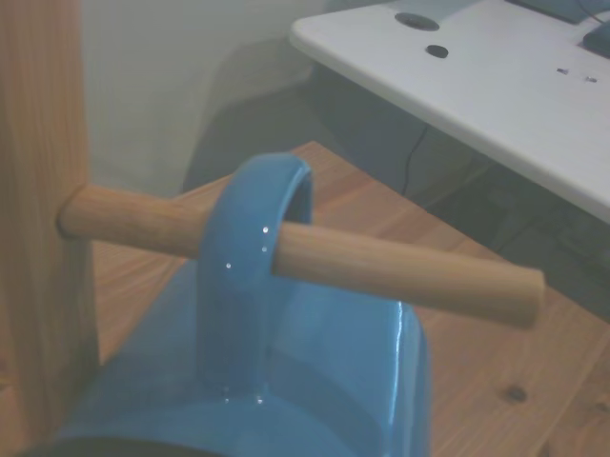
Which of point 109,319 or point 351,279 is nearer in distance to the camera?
point 351,279

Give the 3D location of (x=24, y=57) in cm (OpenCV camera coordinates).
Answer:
(-4.0, -2.5, 8.4)

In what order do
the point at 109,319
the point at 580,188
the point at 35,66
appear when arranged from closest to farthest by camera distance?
the point at 35,66, the point at 109,319, the point at 580,188

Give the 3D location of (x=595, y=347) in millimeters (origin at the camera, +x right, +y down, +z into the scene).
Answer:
(213, 85, 433)

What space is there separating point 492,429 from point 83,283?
0.311 m

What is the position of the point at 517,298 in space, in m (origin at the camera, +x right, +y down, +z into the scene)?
(0.032, 0.010, 0.087)

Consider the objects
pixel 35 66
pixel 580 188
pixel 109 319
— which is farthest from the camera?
pixel 580 188

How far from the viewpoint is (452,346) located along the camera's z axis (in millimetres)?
406

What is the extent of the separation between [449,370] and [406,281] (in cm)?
32.1

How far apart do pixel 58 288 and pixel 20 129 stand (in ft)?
0.110

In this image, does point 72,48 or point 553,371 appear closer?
point 72,48

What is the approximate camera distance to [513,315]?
0.088 meters

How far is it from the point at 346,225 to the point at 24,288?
391 mm

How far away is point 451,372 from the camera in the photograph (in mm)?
387

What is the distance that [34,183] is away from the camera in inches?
3.78

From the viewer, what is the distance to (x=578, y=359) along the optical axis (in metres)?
0.420

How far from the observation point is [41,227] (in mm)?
101

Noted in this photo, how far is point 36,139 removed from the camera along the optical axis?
0.302ft

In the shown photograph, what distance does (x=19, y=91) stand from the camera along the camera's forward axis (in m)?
0.087

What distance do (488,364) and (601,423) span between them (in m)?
0.077

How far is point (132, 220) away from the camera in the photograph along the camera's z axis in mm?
99

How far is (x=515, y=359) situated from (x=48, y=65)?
387 mm
